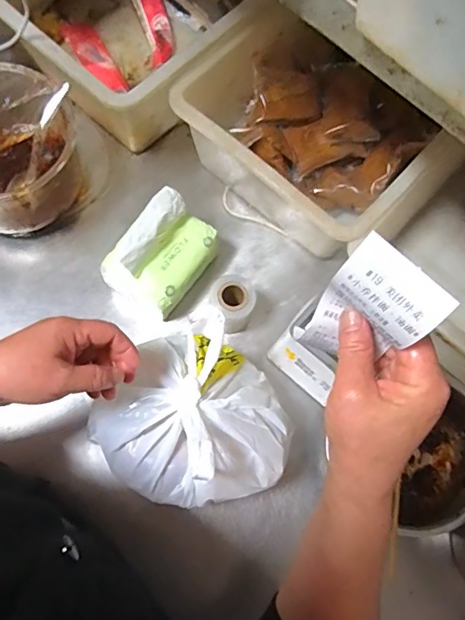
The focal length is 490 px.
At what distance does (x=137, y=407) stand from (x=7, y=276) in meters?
0.288

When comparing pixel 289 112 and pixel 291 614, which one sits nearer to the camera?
pixel 291 614

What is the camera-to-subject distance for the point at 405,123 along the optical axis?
63.3 cm

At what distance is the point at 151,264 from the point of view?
566 millimetres

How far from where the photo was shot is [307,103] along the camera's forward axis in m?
0.674

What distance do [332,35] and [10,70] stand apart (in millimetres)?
385

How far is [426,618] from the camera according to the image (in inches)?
20.86

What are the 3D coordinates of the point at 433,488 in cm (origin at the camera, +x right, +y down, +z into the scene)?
(23.3, 20.7, 54.0)

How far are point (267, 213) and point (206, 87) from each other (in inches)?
6.41

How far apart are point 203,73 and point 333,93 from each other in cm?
17.5

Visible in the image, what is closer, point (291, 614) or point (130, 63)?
point (291, 614)

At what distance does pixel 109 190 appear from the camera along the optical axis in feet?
2.211

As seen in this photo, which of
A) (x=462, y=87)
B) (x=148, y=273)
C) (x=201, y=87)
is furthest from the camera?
(x=201, y=87)

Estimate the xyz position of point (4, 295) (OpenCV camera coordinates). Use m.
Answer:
(-0.280, -0.014, 0.620)

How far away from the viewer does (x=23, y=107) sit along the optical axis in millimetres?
617

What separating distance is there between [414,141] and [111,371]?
0.456 meters

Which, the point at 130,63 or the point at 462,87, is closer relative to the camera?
the point at 462,87

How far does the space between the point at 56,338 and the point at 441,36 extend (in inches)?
13.20

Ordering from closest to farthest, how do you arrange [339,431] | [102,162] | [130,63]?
[339,431] < [102,162] < [130,63]

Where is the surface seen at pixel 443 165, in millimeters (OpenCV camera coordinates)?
(278, -184, 673)

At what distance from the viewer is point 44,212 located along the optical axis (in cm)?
61.6

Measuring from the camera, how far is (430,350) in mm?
274

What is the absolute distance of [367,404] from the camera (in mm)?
273
